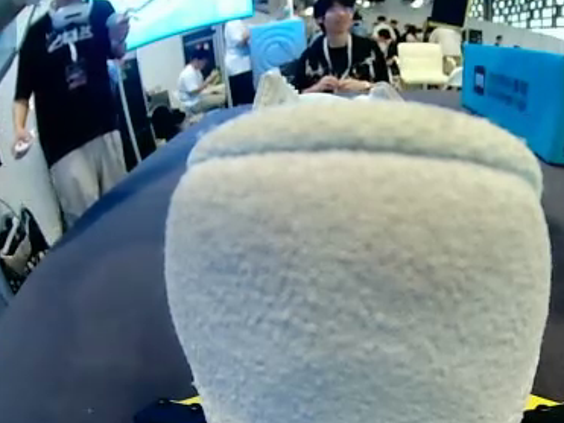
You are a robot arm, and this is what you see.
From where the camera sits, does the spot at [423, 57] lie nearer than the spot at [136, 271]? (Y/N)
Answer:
N
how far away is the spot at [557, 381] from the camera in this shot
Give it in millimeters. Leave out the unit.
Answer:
88
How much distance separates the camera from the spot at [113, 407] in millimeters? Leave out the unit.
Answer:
136
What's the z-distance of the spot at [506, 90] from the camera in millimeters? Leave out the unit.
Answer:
373
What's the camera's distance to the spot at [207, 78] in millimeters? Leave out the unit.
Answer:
4072
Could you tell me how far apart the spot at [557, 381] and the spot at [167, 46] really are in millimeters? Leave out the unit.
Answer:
4578
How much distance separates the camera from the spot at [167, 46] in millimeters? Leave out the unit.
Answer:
3665
